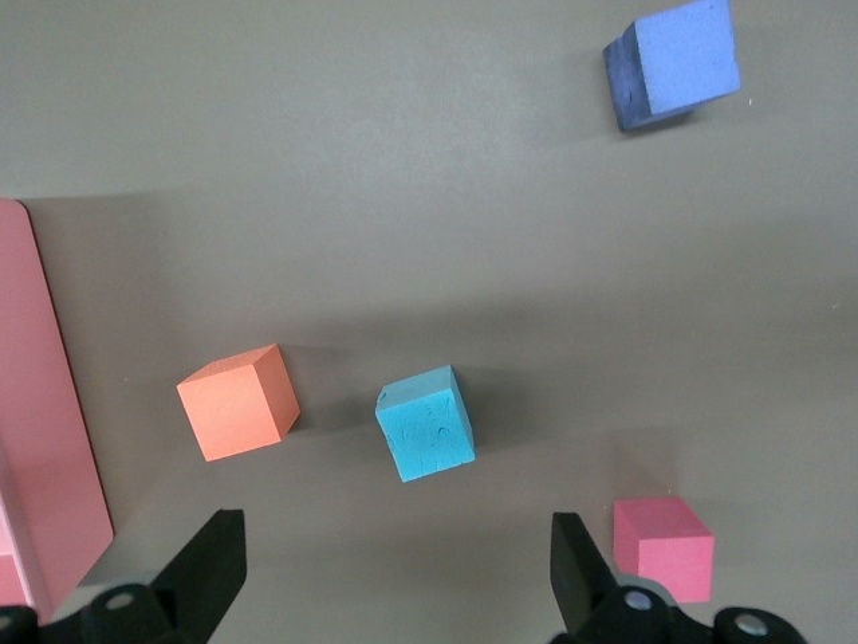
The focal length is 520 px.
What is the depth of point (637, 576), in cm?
40.5
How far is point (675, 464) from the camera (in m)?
0.45
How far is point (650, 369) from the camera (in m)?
0.43
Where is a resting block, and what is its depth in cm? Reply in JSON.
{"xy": [421, 415], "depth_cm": 37.5}
